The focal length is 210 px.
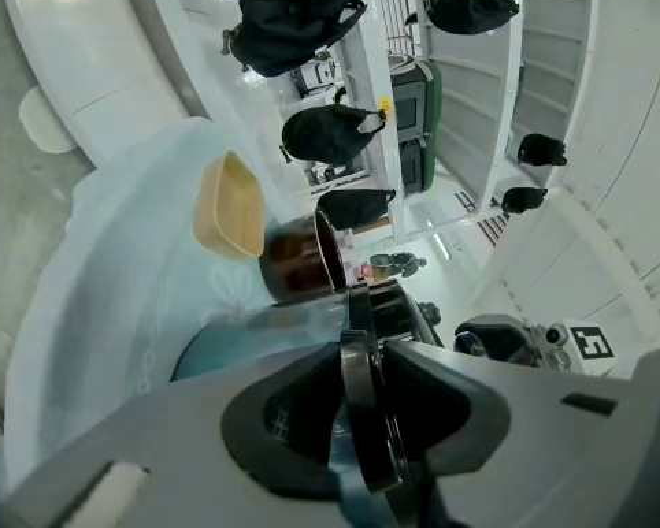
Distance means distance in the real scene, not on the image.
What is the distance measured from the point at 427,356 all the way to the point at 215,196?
0.28 m

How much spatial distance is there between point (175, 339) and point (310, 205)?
1028mm

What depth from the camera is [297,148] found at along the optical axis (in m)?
0.48

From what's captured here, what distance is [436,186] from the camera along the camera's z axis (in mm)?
1041

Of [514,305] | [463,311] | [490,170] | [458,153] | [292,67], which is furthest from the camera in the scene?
[463,311]

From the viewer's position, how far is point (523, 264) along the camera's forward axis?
2216 millimetres

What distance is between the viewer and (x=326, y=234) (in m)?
0.54

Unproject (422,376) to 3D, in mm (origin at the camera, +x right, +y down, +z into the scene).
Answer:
(37, 48, 76)

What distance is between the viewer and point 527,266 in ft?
6.99

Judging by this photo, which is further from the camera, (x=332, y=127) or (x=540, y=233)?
(x=540, y=233)

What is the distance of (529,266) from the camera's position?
2098 millimetres

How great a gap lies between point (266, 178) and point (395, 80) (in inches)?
19.83

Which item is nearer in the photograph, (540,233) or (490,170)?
(490,170)

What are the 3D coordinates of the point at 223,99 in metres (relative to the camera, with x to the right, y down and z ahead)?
(-0.275, -0.392, 0.393)

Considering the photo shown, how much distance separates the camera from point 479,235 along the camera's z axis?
3.46 meters

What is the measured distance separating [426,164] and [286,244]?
29.70 inches

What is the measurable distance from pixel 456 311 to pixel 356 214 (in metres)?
4.39

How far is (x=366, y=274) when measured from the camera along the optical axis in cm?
136.5

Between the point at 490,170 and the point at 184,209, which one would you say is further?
the point at 490,170

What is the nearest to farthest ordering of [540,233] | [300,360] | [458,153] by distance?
[300,360] < [458,153] < [540,233]

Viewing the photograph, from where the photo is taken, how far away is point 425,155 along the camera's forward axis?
2.445 ft

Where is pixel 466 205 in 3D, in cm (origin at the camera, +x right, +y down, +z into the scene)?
(291.1, -121.6, 373.0)

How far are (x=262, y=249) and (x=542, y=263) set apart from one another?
3.13 m
